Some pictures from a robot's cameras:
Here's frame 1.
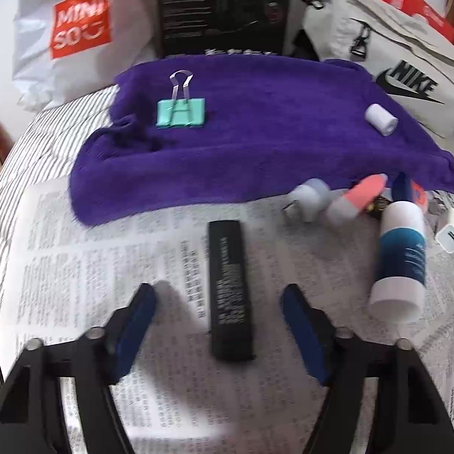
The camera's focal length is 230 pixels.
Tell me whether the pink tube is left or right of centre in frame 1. right
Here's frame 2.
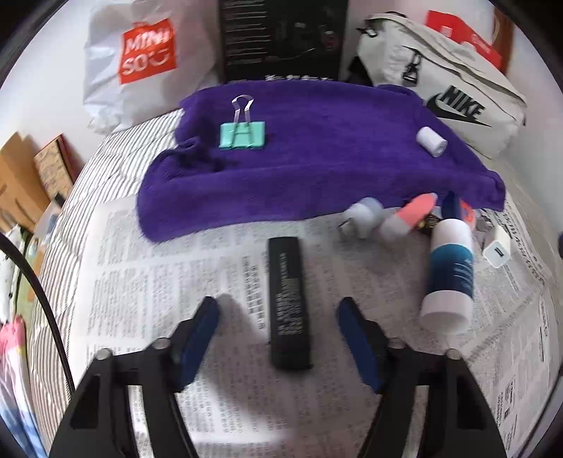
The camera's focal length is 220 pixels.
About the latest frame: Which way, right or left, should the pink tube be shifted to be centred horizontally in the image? left
